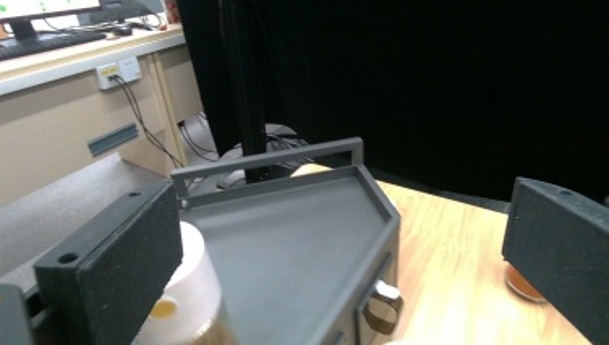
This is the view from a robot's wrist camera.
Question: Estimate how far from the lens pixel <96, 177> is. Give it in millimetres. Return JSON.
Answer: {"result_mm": 2066}

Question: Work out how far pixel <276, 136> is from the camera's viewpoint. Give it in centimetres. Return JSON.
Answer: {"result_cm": 204.1}

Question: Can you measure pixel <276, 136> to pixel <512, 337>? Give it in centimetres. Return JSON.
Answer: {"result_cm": 170.3}

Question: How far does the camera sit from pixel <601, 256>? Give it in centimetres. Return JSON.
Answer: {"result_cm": 7.3}

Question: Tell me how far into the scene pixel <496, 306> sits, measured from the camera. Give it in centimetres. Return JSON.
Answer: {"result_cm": 49.0}

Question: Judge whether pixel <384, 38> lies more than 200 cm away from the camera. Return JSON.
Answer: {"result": false}

